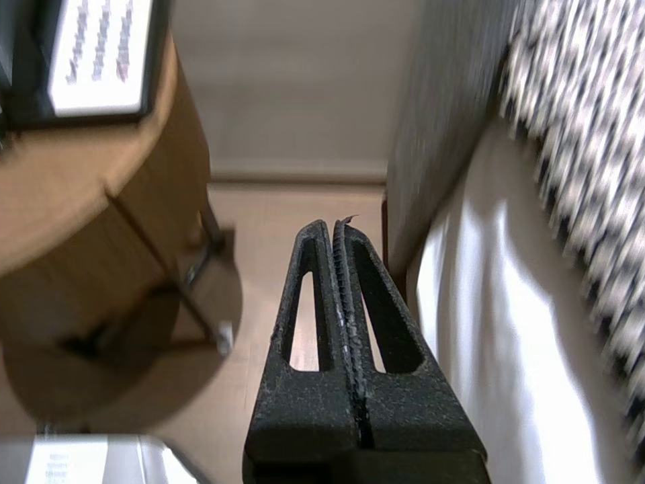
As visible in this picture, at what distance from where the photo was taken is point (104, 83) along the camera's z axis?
0.34m

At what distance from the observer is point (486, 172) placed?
0.40 m

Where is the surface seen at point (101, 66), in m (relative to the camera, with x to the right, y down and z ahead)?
(-0.182, -0.145, 0.340)

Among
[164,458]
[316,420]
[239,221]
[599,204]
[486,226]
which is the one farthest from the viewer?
[239,221]

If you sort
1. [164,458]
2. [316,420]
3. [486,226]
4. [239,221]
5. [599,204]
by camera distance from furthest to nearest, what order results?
[239,221], [164,458], [486,226], [599,204], [316,420]

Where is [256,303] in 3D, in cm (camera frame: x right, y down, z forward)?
(-14.0, 12.9, 90.6)

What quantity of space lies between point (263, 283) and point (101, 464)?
0.48m

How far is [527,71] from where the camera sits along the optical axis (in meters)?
0.32

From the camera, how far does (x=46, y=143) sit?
344mm

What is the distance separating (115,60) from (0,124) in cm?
10.7

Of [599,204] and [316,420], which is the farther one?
[599,204]

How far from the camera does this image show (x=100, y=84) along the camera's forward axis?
1.098 ft

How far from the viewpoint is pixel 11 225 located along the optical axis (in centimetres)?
31.5

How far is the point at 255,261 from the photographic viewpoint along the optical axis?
96.3cm

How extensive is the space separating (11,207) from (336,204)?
0.77m

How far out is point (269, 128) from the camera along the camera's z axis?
0.86 metres

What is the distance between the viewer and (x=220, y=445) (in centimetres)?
76.5

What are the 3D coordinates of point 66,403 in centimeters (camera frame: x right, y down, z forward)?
(-49.8, 31.5, 79.3)

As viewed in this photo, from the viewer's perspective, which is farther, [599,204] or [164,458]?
[164,458]

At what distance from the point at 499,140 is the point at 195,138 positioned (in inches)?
11.14

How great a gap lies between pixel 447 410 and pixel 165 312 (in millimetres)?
897

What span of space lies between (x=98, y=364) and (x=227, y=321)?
0.895ft

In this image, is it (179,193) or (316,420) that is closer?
(316,420)
